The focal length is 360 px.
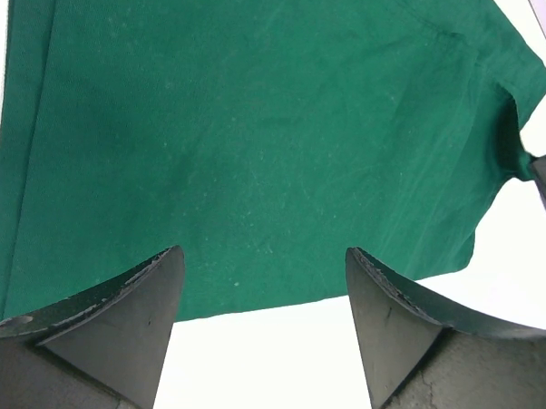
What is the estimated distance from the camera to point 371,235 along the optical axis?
342 millimetres

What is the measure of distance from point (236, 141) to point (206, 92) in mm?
37

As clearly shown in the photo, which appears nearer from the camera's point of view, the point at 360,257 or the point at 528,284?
the point at 360,257

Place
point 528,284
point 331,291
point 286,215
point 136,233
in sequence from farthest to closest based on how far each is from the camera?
point 528,284 → point 331,291 → point 286,215 → point 136,233

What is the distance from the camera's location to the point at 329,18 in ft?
0.788

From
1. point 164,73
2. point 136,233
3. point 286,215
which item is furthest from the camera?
point 286,215

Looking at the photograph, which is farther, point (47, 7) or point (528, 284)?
point (528, 284)

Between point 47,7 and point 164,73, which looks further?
point 164,73

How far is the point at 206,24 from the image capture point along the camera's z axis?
0.194 m

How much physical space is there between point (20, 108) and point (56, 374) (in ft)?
0.470

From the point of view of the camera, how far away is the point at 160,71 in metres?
0.189

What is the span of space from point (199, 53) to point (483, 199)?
1.538ft

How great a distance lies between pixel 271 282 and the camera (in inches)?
11.73

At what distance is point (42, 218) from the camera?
18.1 cm

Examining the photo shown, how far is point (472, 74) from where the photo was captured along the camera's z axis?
0.317 meters

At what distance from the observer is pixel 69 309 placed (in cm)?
8.2

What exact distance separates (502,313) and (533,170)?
1.814 feet

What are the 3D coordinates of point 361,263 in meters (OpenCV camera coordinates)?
(0.030, 0.020, 0.121)

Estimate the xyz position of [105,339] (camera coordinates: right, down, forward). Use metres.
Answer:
(-0.039, 0.031, 0.081)

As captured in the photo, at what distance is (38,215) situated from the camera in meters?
0.180

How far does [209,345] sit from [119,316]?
0.776 ft

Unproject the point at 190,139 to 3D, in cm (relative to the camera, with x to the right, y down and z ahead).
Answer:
(-4.9, -3.9, 21.3)

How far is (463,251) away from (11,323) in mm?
578
